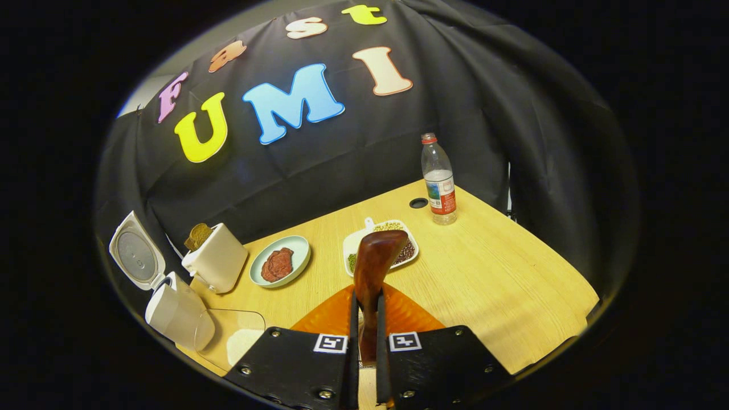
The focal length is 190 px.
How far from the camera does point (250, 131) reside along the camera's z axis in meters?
0.558

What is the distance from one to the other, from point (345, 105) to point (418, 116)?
0.938 feet

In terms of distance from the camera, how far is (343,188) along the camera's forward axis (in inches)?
28.31

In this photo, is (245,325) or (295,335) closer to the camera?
(295,335)

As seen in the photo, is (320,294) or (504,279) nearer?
(504,279)

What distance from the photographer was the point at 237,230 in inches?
27.99

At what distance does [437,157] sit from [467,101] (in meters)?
0.491

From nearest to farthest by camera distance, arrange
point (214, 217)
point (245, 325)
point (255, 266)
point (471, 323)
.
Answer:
point (471, 323), point (245, 325), point (255, 266), point (214, 217)

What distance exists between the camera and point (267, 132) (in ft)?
1.895

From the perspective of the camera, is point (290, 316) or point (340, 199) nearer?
point (290, 316)

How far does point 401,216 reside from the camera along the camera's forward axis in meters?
0.484

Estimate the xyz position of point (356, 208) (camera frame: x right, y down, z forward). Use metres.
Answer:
(-0.035, 0.005, 0.621)

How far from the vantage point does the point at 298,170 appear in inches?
26.08

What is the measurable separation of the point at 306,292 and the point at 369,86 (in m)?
0.775

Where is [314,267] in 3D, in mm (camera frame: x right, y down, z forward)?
(-129, 167, 409)

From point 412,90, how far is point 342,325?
2.627ft

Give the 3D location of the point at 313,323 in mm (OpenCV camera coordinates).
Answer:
(-30, 73, 79)

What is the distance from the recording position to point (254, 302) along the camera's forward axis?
0.337m

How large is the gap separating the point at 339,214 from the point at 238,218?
0.505 metres

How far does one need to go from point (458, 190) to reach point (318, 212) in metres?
0.547

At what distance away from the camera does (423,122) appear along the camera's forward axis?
0.633 m

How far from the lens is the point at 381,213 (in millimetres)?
534

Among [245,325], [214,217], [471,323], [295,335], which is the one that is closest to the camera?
[295,335]
